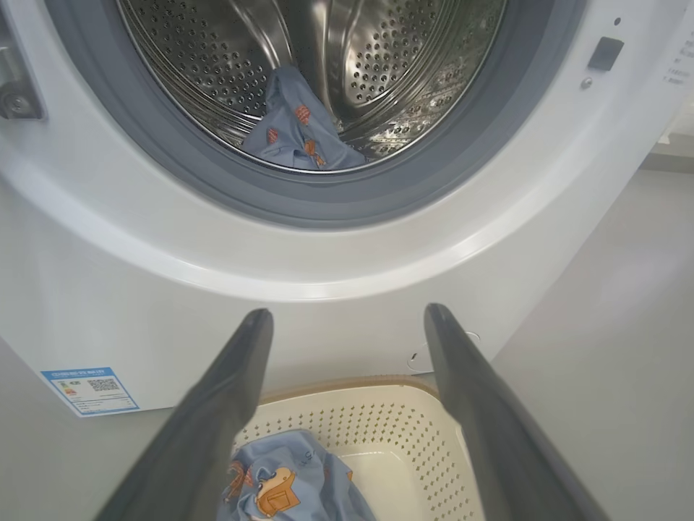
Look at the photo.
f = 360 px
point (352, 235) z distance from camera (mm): 318
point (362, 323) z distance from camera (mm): 398
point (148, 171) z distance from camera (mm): 230
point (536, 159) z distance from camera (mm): 296
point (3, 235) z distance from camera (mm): 220
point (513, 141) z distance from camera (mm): 281
